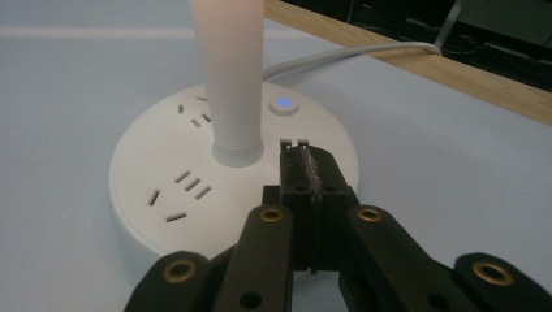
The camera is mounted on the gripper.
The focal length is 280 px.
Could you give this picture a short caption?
Robot gripper near a round white power strip
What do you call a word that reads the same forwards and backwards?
A palindrome
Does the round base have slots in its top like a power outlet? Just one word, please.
Yes
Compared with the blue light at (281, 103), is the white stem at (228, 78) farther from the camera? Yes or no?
No
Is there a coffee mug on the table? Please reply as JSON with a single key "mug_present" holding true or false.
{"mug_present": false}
